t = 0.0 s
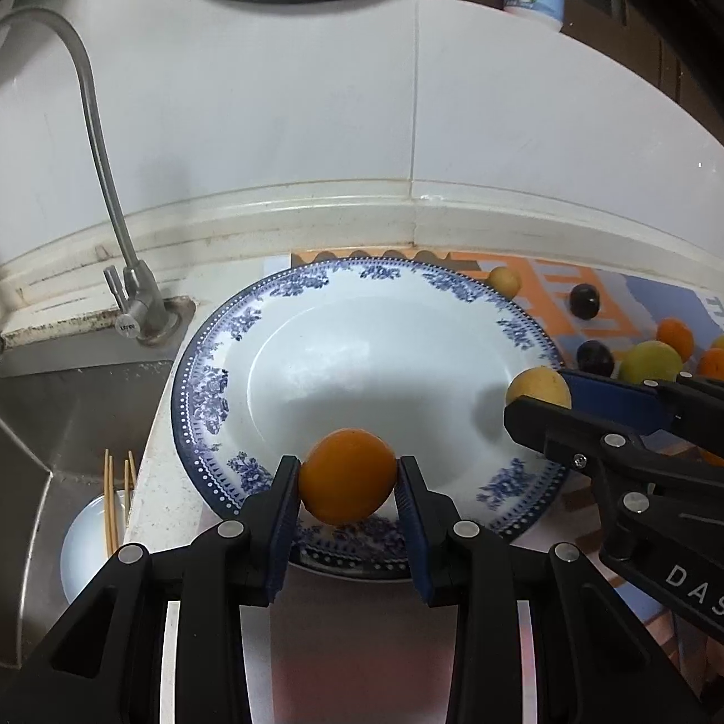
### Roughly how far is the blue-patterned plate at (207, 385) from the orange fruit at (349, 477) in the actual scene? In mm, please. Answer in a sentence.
The actual distance between the blue-patterned plate at (207, 385) and the orange fruit at (349, 477) is close to 101 mm.

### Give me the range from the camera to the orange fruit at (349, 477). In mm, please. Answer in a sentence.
The estimated depth of the orange fruit at (349, 477) from the camera is 103 mm.

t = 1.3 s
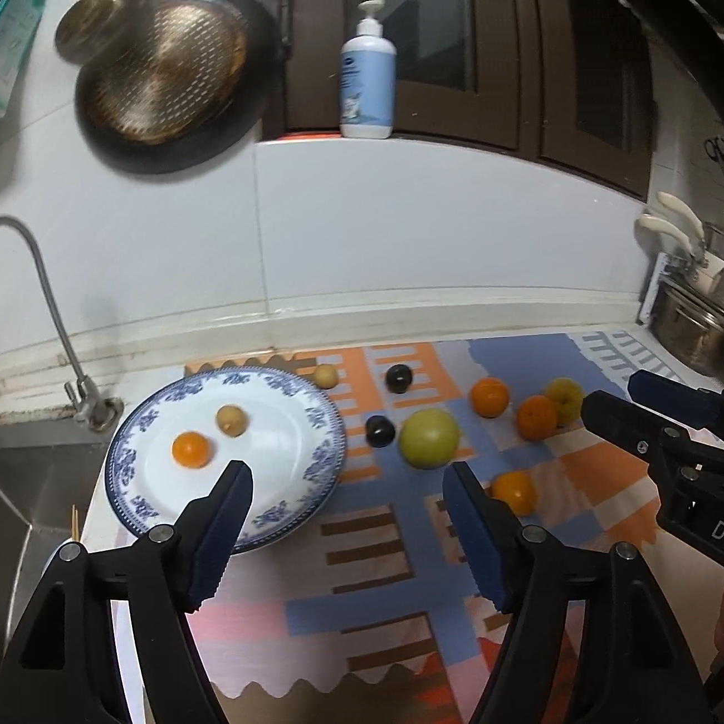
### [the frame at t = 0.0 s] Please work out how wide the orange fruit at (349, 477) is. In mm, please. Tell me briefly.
For the orange fruit at (349, 477), the width is 34 mm.

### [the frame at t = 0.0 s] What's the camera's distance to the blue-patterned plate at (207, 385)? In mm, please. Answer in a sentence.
From where the picture was taken, the blue-patterned plate at (207, 385) is about 167 mm away.

